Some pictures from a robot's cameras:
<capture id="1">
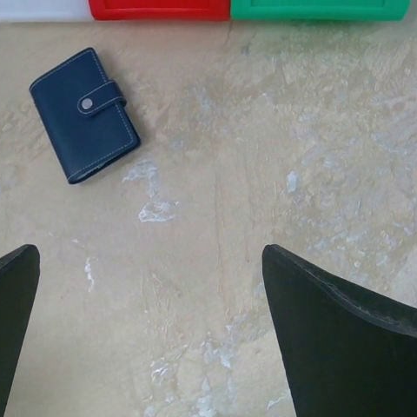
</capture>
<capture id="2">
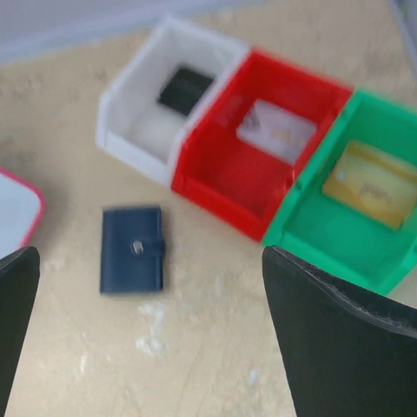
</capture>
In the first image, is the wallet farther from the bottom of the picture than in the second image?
yes
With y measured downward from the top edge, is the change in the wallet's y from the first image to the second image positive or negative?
positive
